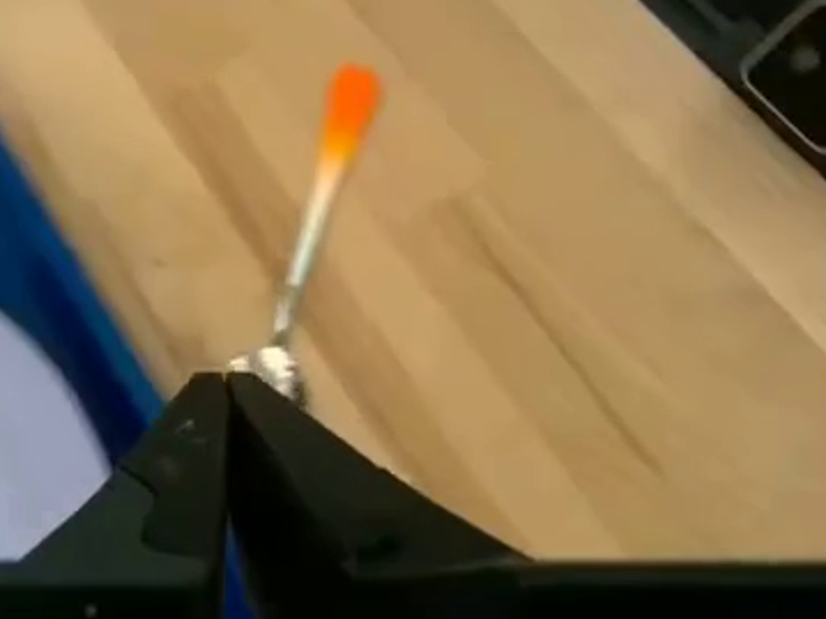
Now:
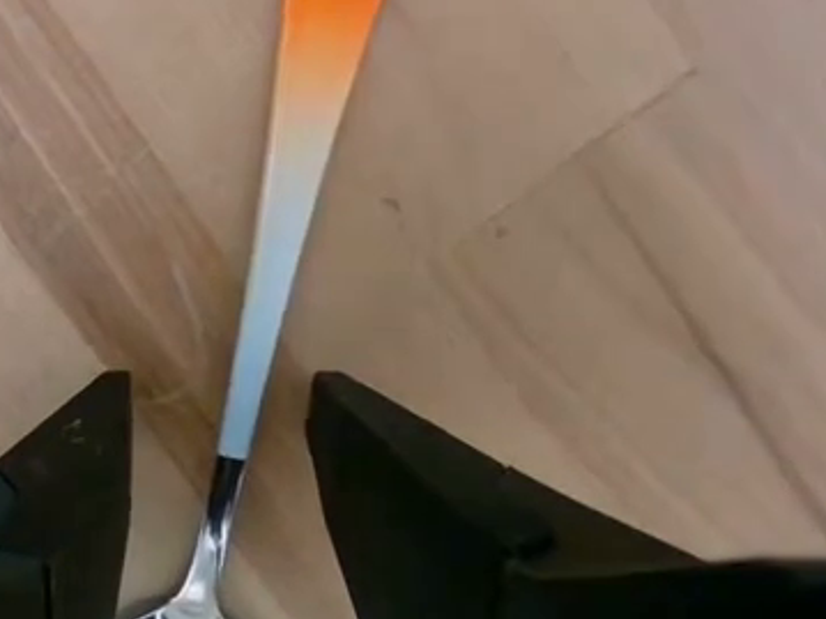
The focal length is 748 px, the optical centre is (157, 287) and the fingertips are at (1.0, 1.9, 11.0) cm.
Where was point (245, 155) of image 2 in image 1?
[308, 187]
